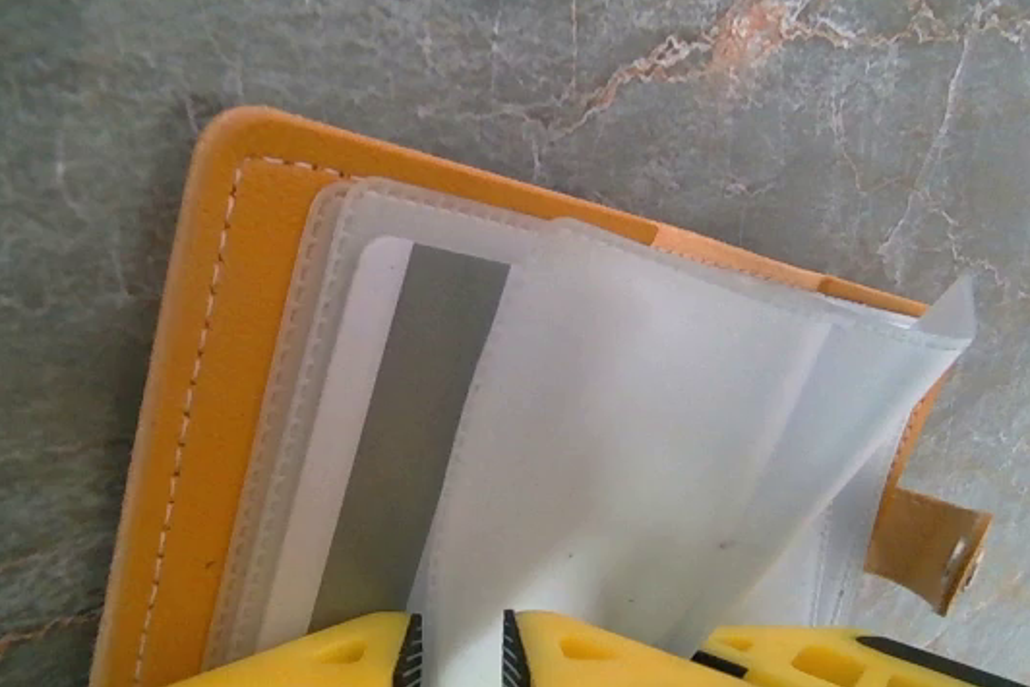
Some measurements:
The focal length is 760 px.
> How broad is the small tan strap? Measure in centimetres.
roughly 2.3 cm
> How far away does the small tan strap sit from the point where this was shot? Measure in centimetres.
Roughly 15.3 cm.
